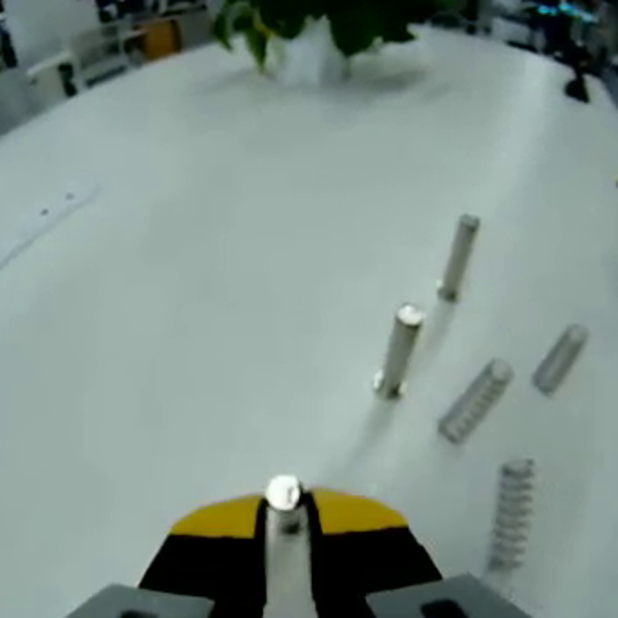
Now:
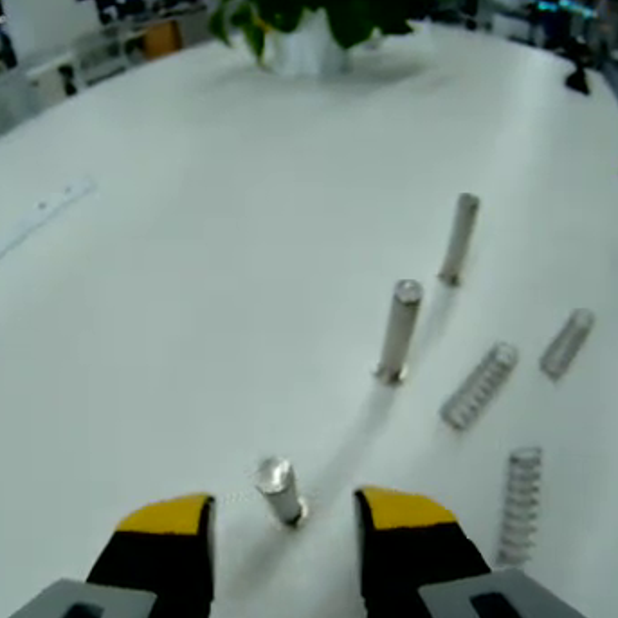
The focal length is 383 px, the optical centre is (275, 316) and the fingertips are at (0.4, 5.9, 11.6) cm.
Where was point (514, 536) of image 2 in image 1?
[506, 544]
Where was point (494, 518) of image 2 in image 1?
[487, 526]
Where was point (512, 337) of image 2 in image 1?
[507, 354]
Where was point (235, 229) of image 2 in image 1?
[237, 241]
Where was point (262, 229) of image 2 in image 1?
[264, 242]
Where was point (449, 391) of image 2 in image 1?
[446, 406]
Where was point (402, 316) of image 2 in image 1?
[403, 336]
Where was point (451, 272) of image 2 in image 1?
[450, 289]
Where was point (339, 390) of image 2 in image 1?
[339, 404]
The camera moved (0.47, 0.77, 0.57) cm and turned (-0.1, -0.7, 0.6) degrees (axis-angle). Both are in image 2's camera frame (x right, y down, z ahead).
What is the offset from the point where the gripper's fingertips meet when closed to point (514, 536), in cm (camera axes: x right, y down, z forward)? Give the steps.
Match in image 1: (506, 544)
Lens distortion: too large to triangulate
Estimated depth ≈ 11.9 cm
Right of the camera ≈ 10.1 cm
Down from the camera ≈ 9.3 cm
From the fingertips = (right, down, depth) − fingertips = (10.1, 9.3, 11.9) − (0.4, 5.9, 11.6) = (9.7, 3.4, 0.3) cm
If I closed now, would that point be between the fingertips? no
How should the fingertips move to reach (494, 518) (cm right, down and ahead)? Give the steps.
Match in image 1: (487, 526)
Lens distortion: too large to triangulate
Estimated depth ≈ 12.7 cm
Right of the camera ≈ 9.3 cm
Down from the camera ≈ 8.6 cm
From the fingertips = (right, down, depth) − fingertips = (9.3, 8.6, 12.7) − (0.4, 5.9, 11.6) = (8.9, 2.7, 1.1) cm
If I closed now, would that point be between the fingertips? no
